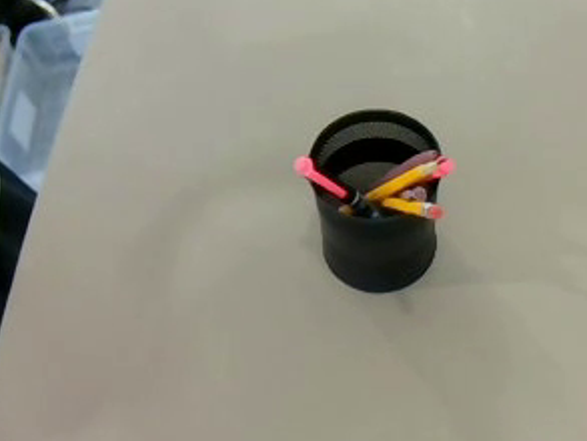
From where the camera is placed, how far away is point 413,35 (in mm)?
624

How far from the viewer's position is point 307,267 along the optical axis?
52.2cm

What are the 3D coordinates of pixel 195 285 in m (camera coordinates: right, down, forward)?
(-0.072, 0.047, 0.526)

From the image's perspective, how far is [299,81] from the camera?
24.15 inches

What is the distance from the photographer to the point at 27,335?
0.52 meters

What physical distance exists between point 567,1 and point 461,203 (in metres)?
0.25

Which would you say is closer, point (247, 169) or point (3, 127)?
point (247, 169)

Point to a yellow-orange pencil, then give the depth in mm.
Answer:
(405, 177), 416 mm

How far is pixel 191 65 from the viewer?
64.0 centimetres

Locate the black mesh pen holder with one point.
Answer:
[379,215]

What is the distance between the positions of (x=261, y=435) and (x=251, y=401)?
0.03 meters

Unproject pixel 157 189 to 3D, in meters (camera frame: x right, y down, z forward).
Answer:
(-0.109, -0.026, 0.575)

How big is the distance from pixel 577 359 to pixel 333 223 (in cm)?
19.0

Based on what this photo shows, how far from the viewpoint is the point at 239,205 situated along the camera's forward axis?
557 mm

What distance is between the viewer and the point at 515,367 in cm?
46.2

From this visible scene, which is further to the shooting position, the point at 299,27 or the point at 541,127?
the point at 299,27

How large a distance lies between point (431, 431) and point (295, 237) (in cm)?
17.5

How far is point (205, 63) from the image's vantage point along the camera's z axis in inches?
25.18

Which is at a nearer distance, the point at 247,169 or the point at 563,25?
the point at 247,169
